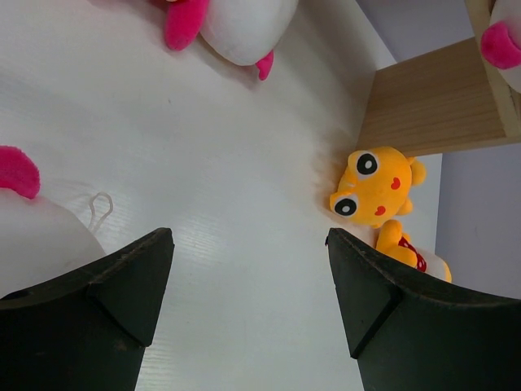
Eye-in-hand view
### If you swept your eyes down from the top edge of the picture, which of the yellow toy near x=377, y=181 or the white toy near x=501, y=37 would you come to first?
The white toy.

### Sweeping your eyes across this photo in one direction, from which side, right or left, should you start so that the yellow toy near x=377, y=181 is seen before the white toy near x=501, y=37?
Left.

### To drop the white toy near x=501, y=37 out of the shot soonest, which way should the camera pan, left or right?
Left.

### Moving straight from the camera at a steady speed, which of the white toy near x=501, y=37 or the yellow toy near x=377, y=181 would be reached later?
The yellow toy.

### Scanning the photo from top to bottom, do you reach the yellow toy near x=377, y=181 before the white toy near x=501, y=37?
No.

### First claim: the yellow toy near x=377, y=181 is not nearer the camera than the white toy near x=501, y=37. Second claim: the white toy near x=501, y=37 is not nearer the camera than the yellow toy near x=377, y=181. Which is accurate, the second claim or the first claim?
The first claim.

